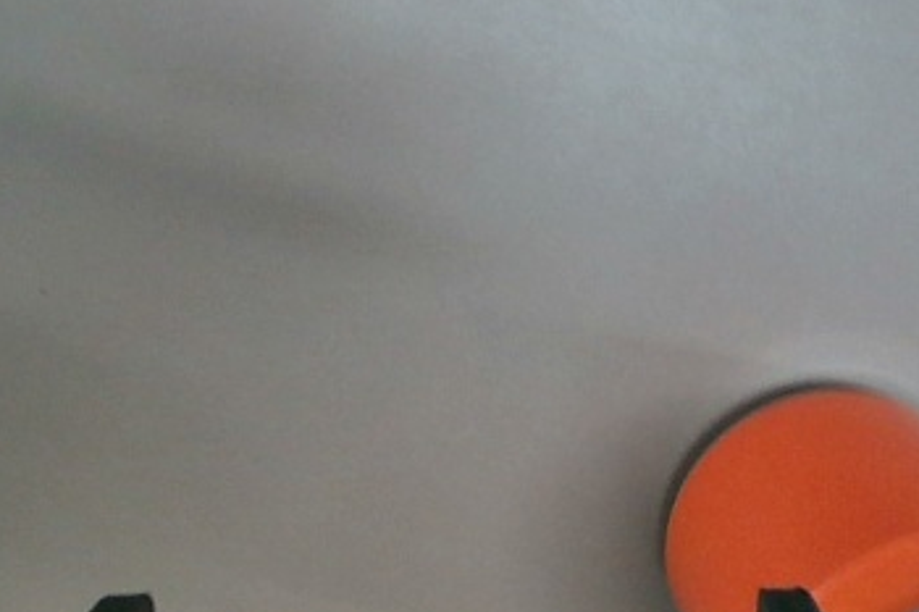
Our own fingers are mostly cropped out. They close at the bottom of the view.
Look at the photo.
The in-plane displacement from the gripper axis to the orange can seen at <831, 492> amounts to 15 centimetres right and 9 centimetres down.
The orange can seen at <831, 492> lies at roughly 46 centimetres from the camera.
